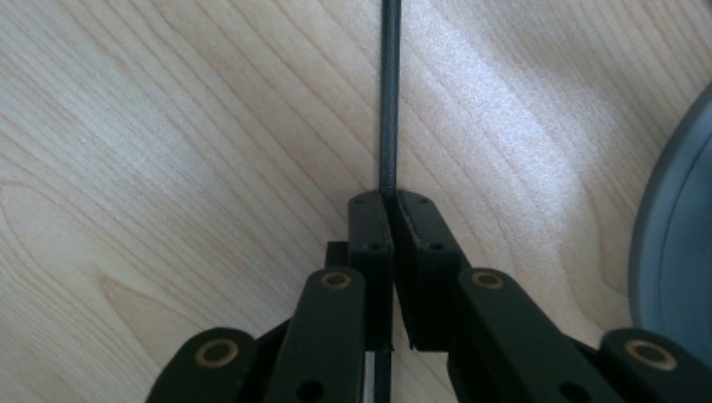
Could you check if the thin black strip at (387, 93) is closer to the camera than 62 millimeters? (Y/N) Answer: N
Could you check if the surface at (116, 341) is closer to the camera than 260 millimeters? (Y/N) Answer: Y
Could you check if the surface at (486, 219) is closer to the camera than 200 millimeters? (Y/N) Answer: Y
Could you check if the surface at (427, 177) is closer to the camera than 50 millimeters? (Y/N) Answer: N
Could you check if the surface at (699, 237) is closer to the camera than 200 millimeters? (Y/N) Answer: Y
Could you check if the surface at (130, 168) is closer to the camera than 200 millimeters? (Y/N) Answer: Y
